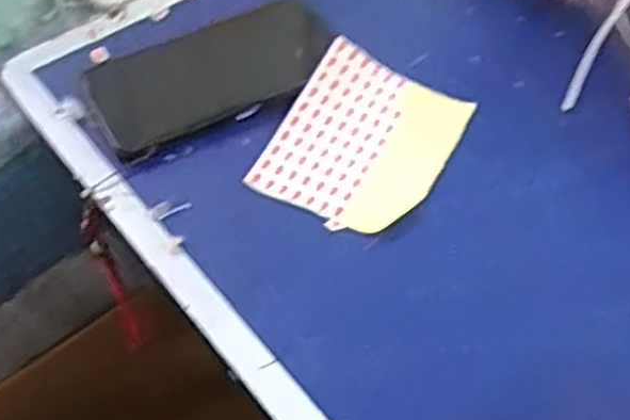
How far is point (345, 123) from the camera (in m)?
0.47
